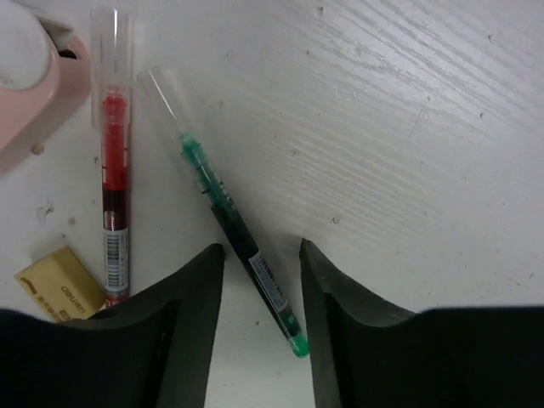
* **depth reading for the green pen seen at (223, 208):** 14.0 centimetres
* **dist the red pen seen at (113, 187) to the yellow eraser seen at (58, 285):** 5.3 centimetres
* **the yellow eraser seen at (58, 285) camera depth:** 14.6 centimetres
* **the red pen seen at (113, 187) observed depth:** 13.5 centimetres
* **lens-to-point (407, 304) distance:** 16.0 centimetres
* **point (134, 37) depth:** 12.6 centimetres
